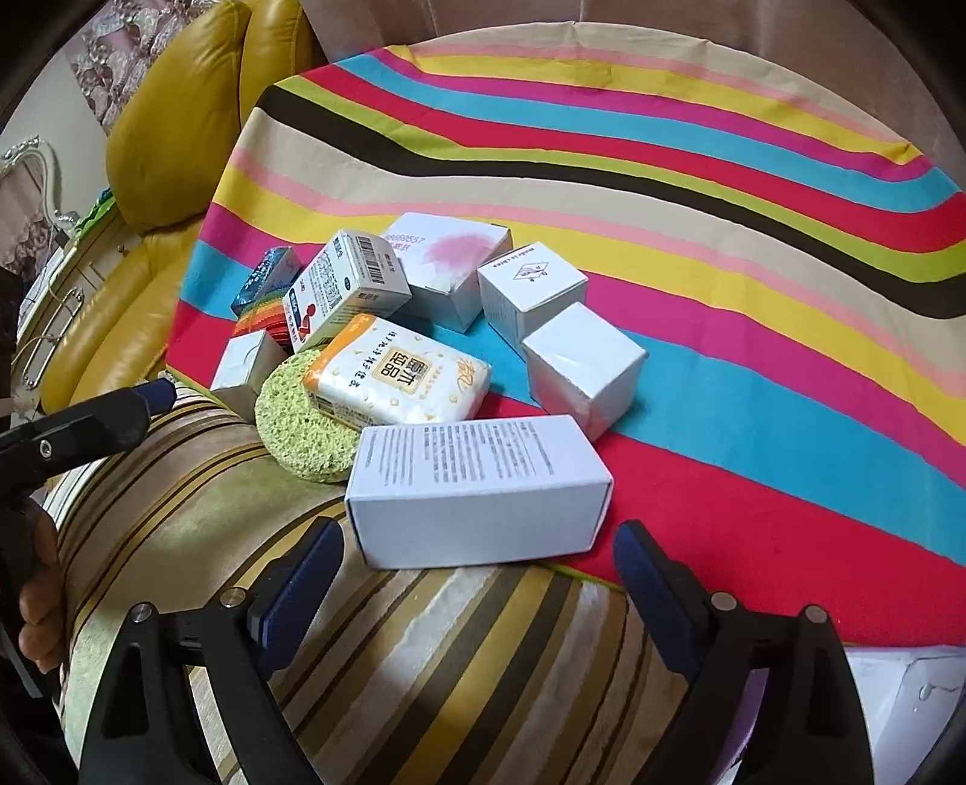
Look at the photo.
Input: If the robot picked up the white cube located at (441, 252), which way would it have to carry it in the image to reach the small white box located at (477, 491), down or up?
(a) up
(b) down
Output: (b)
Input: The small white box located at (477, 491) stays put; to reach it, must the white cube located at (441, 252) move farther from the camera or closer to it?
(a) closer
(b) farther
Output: (a)
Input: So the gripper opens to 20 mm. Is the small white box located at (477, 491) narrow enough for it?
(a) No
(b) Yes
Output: (a)
